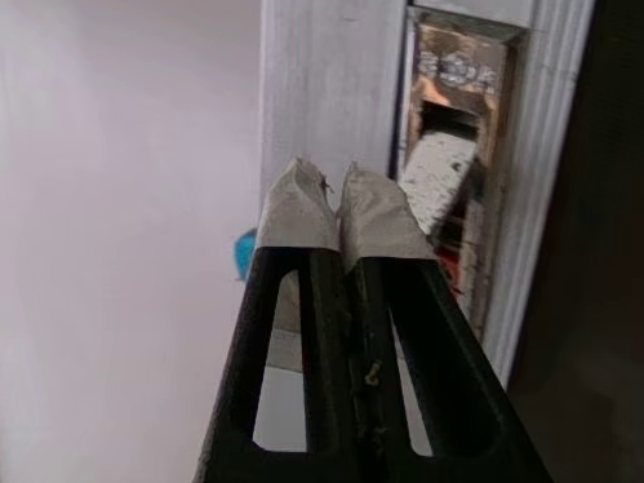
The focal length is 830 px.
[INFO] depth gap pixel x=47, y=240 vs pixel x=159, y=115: 16 centimetres
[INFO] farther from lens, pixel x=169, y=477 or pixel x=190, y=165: Pixel x=169, y=477
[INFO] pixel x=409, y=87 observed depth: 18 centimetres
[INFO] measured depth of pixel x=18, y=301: 80 centimetres
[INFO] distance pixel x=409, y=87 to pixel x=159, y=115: 41 centimetres
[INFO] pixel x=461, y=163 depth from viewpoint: 17 centimetres
